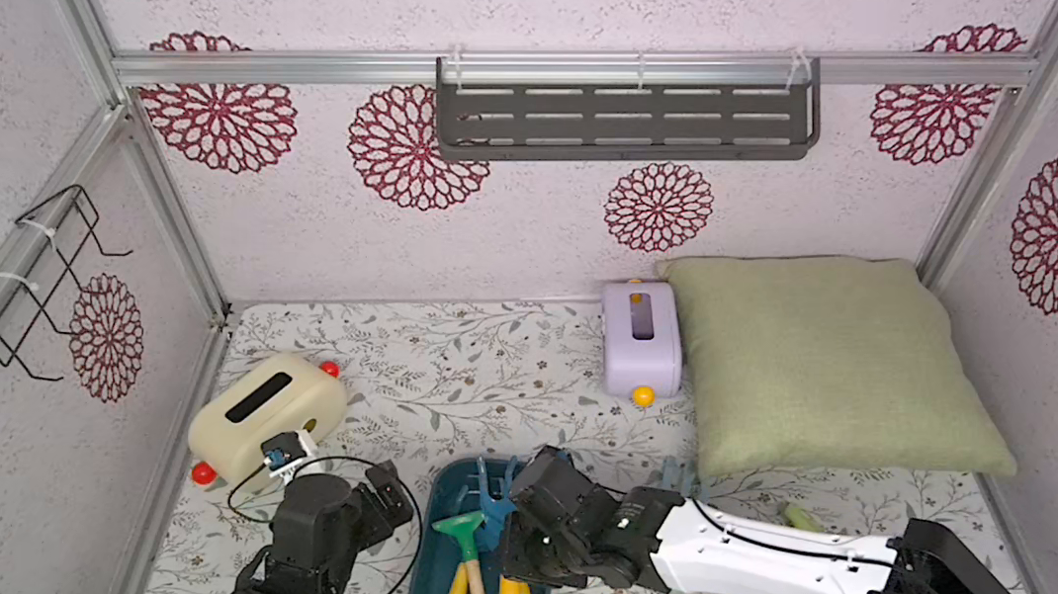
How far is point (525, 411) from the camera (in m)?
1.11
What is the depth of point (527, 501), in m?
0.67
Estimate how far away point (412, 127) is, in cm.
104.0
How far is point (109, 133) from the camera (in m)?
0.92
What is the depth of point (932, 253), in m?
1.18
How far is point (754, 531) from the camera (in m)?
0.56
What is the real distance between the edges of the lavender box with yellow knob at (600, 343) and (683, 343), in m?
0.12
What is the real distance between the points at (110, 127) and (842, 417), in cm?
100.7
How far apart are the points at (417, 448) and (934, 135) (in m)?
0.87
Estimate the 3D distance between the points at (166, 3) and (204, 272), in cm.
42.4
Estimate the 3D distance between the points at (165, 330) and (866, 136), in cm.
108.2
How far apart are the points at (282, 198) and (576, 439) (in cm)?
57.5
